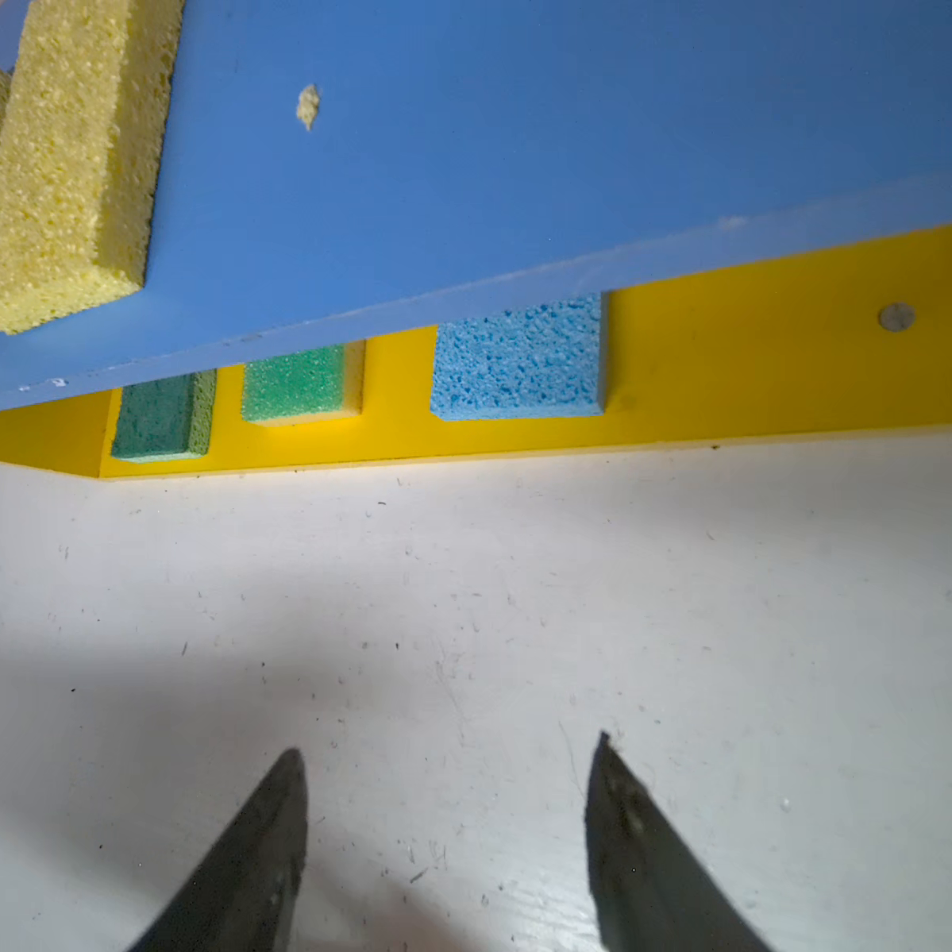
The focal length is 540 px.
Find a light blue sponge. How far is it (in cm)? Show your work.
Pixel: (522, 362)
Edge pixels: (435, 360), (605, 354)
Apparent size = √((605 − 435)² + (360 − 354)²) = 170 px
True size ≈ 7.6 cm
Depth = focal length × true size ÷ apparent size = 540 × 7.6 ÷ 170 = 24.1 cm
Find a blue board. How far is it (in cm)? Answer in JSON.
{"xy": [542, 150], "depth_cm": 10.1}
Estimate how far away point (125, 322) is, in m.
0.160
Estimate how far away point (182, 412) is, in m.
0.326
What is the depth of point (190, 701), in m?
0.323
